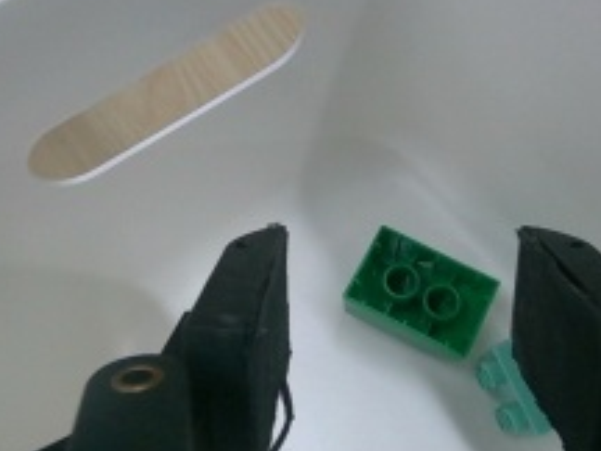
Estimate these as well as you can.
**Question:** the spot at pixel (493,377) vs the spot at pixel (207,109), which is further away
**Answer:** spot at pixel (493,377)

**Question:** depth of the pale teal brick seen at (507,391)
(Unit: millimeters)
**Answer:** 207

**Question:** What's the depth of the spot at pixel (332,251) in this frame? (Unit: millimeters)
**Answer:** 248

